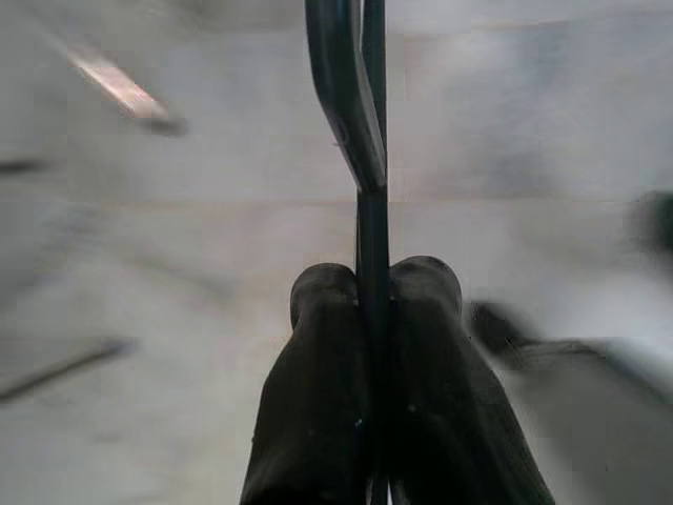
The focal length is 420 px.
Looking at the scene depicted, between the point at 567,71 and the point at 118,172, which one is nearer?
the point at 567,71

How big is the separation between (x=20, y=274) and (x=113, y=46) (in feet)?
1.536

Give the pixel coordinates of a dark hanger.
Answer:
(352, 117)

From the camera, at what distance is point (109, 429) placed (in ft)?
2.518

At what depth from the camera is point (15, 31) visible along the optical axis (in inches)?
32.34

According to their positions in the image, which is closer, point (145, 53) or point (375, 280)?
point (375, 280)

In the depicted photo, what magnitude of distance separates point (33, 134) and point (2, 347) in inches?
16.63

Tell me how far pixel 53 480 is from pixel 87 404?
0.170 m

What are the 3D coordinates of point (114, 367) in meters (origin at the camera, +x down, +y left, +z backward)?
(0.197, 0.412, -0.764)

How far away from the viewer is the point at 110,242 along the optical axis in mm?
768

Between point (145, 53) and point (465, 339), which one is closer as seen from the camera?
point (465, 339)

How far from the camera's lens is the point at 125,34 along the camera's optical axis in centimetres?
76.2

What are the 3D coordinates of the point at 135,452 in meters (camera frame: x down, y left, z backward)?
(0.346, 0.369, -0.755)

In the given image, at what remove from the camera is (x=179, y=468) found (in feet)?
2.411

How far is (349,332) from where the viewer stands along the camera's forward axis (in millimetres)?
71

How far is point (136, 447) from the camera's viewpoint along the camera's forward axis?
754mm

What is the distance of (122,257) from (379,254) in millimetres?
794

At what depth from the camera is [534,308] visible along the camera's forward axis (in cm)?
56.7
